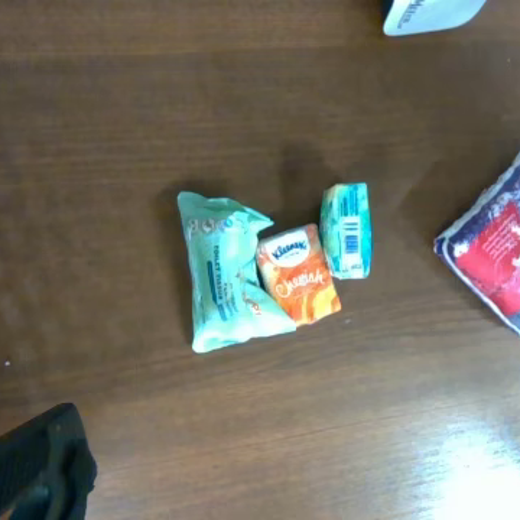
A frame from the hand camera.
- With 15cm more along my pointing direction, would I still be short of the crinkled mint-green plastic packet at (237, 312)? Return a boolean.
- true
- sideways move needed to align with the crinkled mint-green plastic packet at (237, 312) (cm)?
- left 6.3cm
